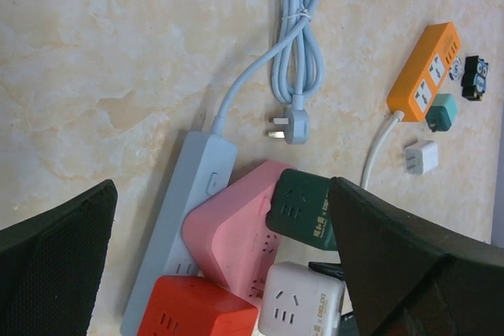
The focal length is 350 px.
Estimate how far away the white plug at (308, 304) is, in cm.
26.9
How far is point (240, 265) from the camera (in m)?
0.280
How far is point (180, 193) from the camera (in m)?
0.279
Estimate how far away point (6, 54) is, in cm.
22.9
